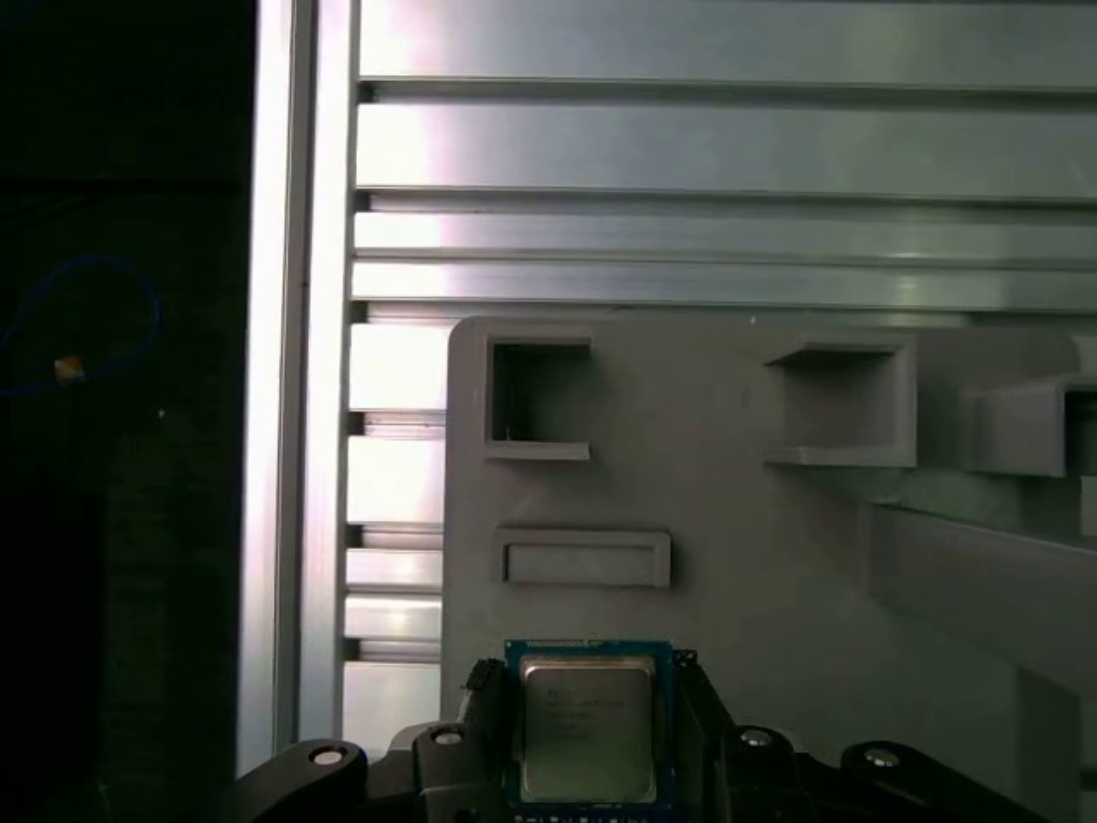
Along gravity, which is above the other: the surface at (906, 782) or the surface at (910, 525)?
the surface at (906, 782)

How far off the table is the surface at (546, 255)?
0.0 inches

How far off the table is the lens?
9.3 inches

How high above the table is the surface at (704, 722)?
4.3 inches

